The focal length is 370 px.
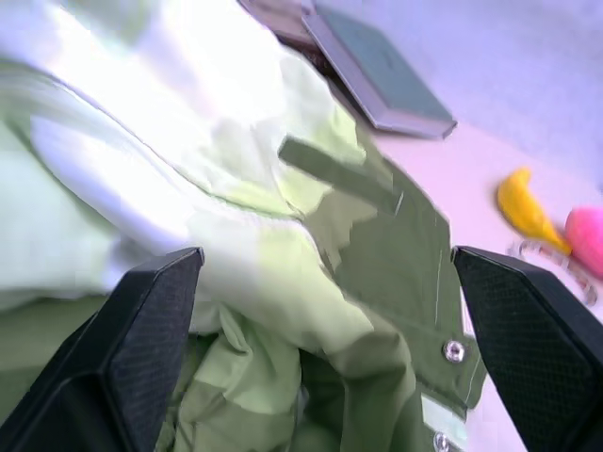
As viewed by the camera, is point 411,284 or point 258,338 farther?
point 411,284

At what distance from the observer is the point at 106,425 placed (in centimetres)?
6.0

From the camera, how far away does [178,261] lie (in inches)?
3.44

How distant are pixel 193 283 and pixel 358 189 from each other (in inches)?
8.35

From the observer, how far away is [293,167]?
0.905 ft

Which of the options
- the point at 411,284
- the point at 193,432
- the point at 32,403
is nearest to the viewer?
the point at 32,403

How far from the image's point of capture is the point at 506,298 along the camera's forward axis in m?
0.08

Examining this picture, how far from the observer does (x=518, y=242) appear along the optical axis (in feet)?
1.33

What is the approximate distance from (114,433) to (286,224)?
0.362 feet

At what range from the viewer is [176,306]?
0.277 feet

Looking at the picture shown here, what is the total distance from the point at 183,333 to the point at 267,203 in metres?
0.12

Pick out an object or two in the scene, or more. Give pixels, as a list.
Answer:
- jacket (284, 227)

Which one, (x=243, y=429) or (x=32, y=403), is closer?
(x=32, y=403)

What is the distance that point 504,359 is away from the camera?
7.8cm

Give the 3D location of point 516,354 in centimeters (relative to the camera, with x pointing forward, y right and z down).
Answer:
(7.4, 4.4, 2.6)

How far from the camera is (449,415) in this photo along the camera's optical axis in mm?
201

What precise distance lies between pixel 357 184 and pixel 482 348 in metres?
0.21

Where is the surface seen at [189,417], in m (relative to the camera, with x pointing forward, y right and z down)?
(0.147, -0.043, 0.077)
